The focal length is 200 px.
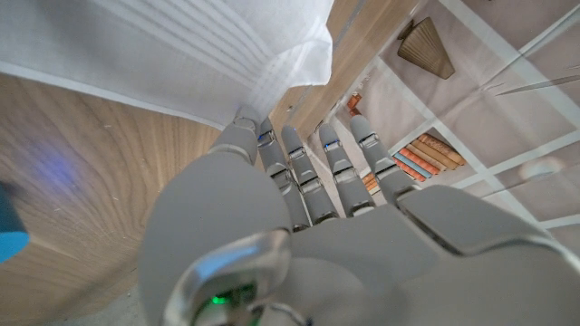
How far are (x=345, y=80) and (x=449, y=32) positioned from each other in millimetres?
201

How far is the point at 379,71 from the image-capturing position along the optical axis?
0.492 meters

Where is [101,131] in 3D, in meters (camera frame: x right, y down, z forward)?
(-0.135, -0.027, 0.143)

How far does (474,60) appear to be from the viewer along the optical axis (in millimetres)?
379

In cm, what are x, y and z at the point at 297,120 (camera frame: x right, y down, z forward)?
(1.6, -11.1, 46.9)

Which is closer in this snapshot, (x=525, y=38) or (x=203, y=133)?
(x=203, y=133)

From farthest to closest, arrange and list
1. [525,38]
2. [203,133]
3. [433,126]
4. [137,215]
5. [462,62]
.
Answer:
1. [433,126]
2. [462,62]
3. [525,38]
4. [137,215]
5. [203,133]

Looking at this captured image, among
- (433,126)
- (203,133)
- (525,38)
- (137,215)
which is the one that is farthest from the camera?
(433,126)

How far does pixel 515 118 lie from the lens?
377 mm

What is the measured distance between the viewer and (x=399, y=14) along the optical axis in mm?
368

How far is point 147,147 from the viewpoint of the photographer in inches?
7.44

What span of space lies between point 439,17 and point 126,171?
55.7cm

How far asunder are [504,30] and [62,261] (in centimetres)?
71.8

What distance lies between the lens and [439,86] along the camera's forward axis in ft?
1.408

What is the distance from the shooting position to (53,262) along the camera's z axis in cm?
23.0

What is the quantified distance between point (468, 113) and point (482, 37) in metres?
0.127

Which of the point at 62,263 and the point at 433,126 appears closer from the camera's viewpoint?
the point at 62,263

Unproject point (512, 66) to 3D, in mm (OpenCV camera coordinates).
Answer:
(388, -171, 351)

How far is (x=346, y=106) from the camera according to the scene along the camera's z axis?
23.11 inches

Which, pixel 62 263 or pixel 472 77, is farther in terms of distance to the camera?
pixel 472 77

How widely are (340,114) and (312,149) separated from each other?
0.183 m

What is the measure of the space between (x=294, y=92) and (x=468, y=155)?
42.1 cm

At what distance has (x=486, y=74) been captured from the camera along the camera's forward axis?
37.7 cm
